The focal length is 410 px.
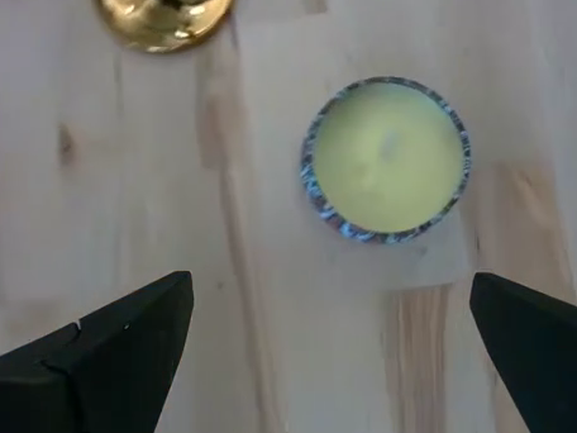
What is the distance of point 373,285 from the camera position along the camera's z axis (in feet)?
0.595

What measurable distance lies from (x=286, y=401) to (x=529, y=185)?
0.145m

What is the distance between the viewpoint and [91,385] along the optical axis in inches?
2.53

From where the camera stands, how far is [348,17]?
7.40 inches

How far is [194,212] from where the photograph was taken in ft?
0.611

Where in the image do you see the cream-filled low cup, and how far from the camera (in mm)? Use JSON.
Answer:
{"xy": [385, 160], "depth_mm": 154}

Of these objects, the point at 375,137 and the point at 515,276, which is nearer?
the point at 375,137

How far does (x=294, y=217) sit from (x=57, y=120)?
0.119 metres

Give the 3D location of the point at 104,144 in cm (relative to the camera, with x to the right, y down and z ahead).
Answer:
(-8.5, -3.3, 19.0)

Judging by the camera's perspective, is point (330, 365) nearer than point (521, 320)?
No

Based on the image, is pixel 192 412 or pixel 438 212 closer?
pixel 438 212

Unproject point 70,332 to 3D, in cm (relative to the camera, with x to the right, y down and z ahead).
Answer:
(-3.8, 2.0, 7.1)

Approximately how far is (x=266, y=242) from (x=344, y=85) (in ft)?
0.262

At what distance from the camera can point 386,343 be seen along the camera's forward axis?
18.0cm

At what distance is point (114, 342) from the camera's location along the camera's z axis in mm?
70

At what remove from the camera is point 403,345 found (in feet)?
0.589

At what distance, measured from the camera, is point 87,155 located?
190 millimetres

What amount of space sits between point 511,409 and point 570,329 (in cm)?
13.1
